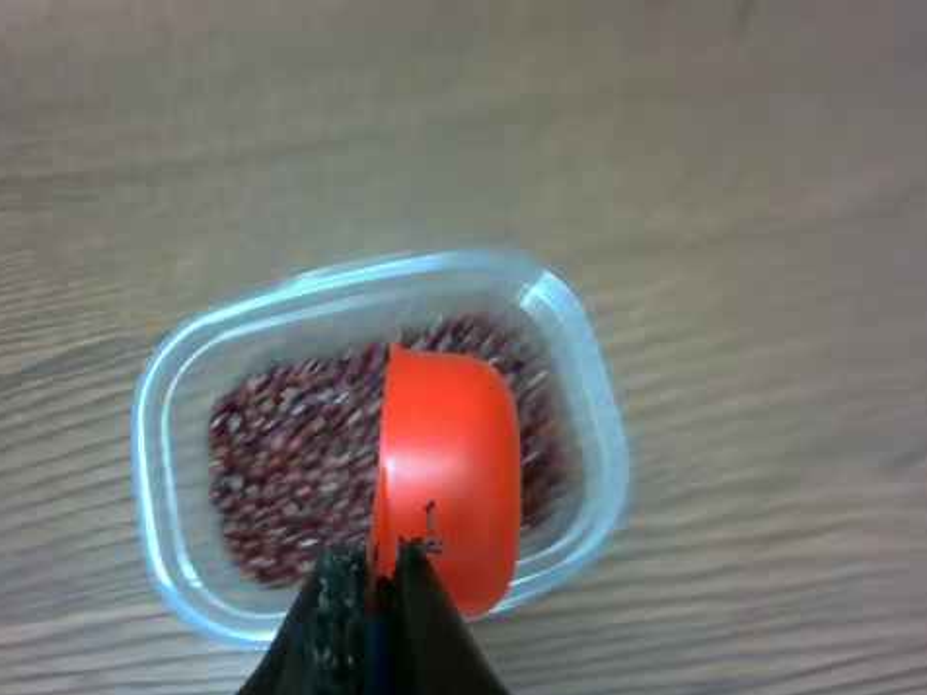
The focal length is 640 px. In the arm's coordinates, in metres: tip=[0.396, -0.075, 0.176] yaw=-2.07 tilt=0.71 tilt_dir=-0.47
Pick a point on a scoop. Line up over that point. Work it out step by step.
Scoop: at (448, 435)
Going straight down, the gripper lands at: (402, 549)
Error right in the image ≈ 0.011 m
Error up in the image ≈ 0.025 m
Image right, in the arm's axes = (cos(yaw), sin(yaw)) = (cos(-2.07), sin(-2.07)) = (-0.479, -0.878)
Image up, in the arm's axes = (-sin(yaw), cos(yaw)) = (0.878, -0.479)
Move = error right × image right + error up × image up = 0.011 × (-0.479, -0.878) + 0.025 × (0.878, -0.479) = (0.017, -0.022) m
Goal = tip + move = (0.396, -0.075) + (0.017, -0.022) = (0.413, -0.097) m
Distance to move = √(0.017² + (-0.022)²) = 0.028 m
Lined up to begin with (within 0.02 m)? 0.028 ≥ 0.02, so no
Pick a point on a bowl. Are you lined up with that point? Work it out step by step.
Bowl: at (345, 304)
Going straight down, the gripper lands at: (402, 549)
Error right in the image ≈ -0.020 m
Error up in the image ≈ 0.086 m
Image right, in the arm's axes = (cos(yaw), sin(yaw)) = (cos(-2.07), sin(-2.07)) = (-0.479, -0.878)
Image up, in the arm's axes = (-sin(yaw), cos(yaw)) = (0.878, -0.479)
Move = error right × image right + error up × image up = -0.020 × (-0.479, -0.878) + 0.086 × (0.878, -0.479) = (0.085, -0.024) m
Goal = tip + move = (0.396, -0.075) + (0.085, -0.024) = (0.481, -0.099) m
Distance to move = √(0.085² + (-0.024)²) = 0.088 m
Lined up (within 0.02 m)? 0.088 ≥ 0.02, so no
